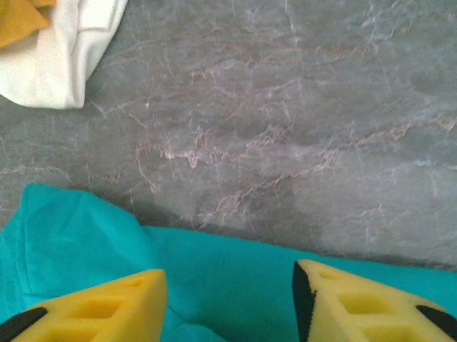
TCP vertical move in camera frame for the white t-shirt at pixel x=50, y=64:
Up
the white t-shirt at pixel x=50, y=64 horizontal side vs hand:
Left
the white t-shirt at pixel x=50, y=64 along-axis offset from the gripper tips:
8.5 cm
